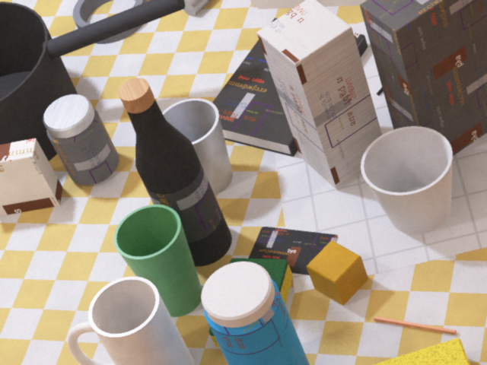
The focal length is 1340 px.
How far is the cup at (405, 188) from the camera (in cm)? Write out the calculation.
Physical size ≈ 10.5 cm
Edge pixels: (404, 231), (407, 127)
Size in the image = √((407 − 404)² + (231 − 127)²) = 104 px
Distance = focal length × physical size ÷ size in the image = 1340 × 10.5 ÷ 104 = 135.3 cm
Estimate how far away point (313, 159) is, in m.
1.415
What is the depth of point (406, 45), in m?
1.269
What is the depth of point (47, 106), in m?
1.529
